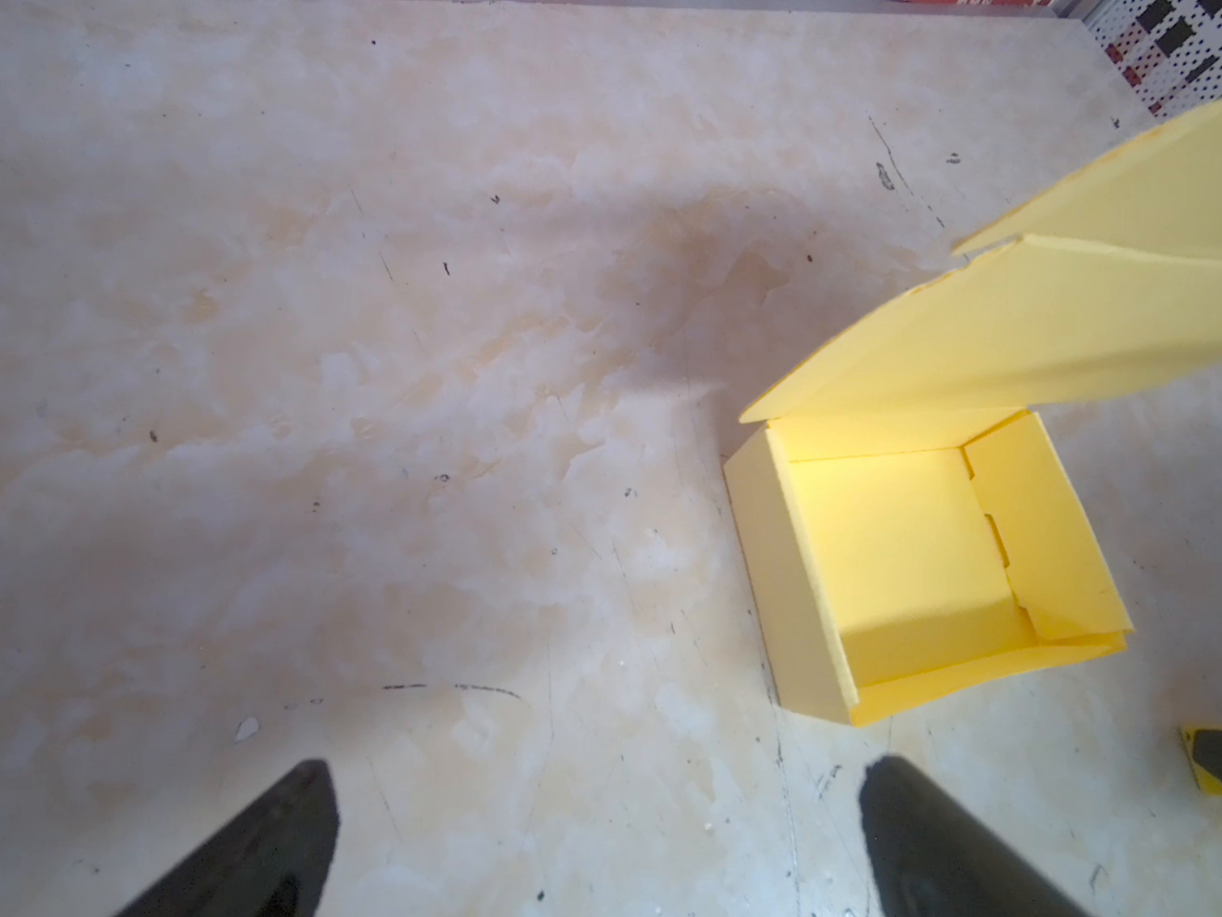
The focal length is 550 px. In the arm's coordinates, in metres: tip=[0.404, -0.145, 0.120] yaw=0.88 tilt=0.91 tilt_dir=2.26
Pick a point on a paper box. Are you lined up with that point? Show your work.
Paper box: at (927, 569)
Where the gripper would land if lowered vertically: (521, 769)
Error right in the picture: about 0.194 m
Error up in the picture: about 0.078 m
Picture right, in the arm's axes = (cos(yaw), sin(yaw)) = (cos(0.88), sin(0.88)) = (0.637, 0.771)
Picture up, in the arm's axes = (-sin(yaw), cos(yaw)) = (-0.771, 0.637)
Move = error right * picture right + error up * picture up = 0.194 * (0.637, 0.771) + 0.078 * (-0.771, 0.637) = (0.063, 0.199) m
New position = tip + move = (0.404, -0.145) + (0.063, 0.199) = (0.467, 0.054) m
Distance to move = sqrt(0.063^2 + 0.199^2) = 0.209 m
Lined up (within 0.02 m)? 0.209 >= 0.02, so no
